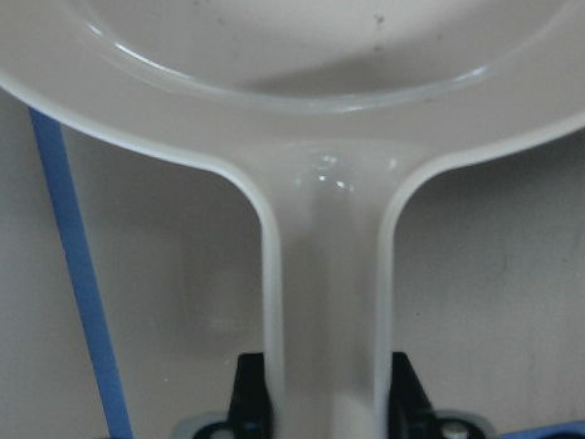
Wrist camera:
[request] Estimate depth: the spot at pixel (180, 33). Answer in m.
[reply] 0.182
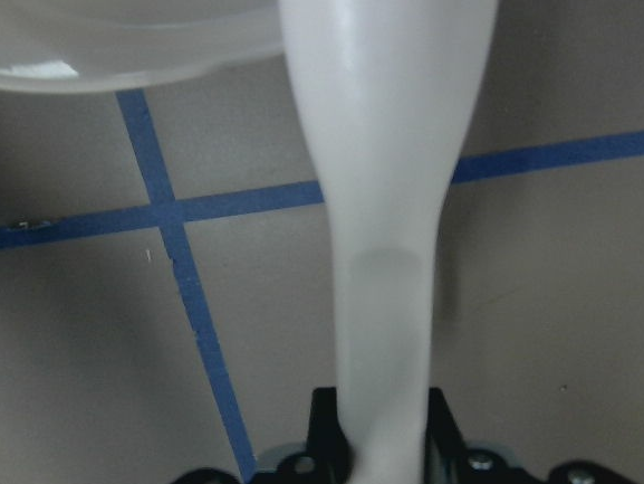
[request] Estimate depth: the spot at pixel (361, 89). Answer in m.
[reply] 0.094
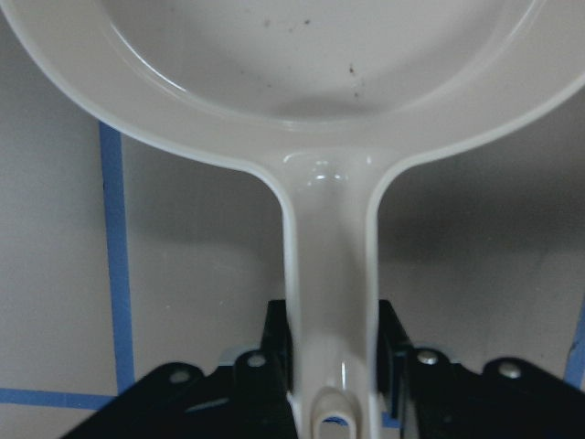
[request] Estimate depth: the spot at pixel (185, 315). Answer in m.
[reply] 0.223
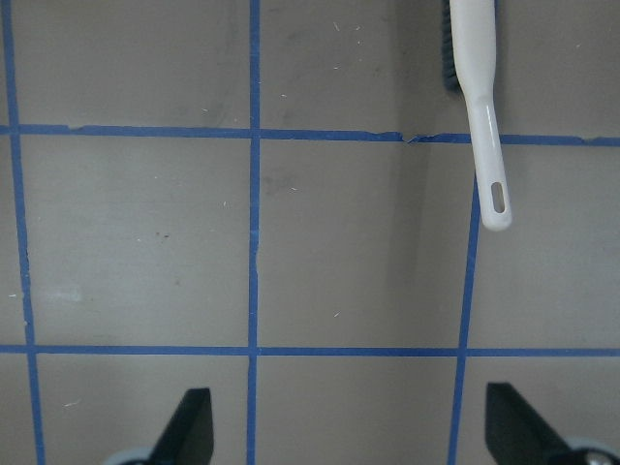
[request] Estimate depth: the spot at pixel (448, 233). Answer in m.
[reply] 0.489
